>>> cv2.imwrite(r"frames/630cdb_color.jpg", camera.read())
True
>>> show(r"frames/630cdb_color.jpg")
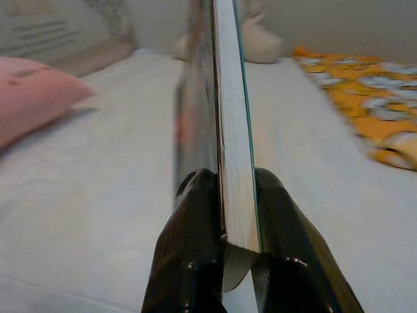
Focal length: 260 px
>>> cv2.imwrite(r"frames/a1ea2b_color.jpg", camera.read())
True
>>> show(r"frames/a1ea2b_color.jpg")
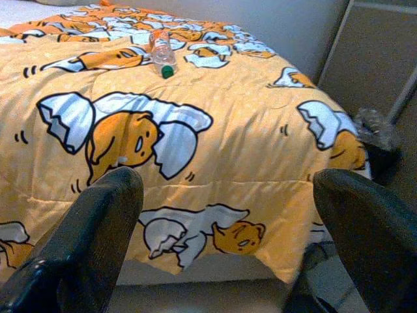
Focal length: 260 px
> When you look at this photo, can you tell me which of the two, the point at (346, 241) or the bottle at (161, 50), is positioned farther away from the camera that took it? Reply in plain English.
That's the bottle at (161, 50).
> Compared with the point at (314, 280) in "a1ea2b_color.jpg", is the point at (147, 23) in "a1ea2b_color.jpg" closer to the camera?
No.
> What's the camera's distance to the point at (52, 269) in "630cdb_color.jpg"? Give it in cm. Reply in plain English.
About 28.5 cm from the camera.
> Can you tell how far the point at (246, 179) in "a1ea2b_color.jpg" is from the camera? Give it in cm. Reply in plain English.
About 53.7 cm from the camera.
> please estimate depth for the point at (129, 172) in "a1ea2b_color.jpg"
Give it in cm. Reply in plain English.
Approximately 9.6 cm.
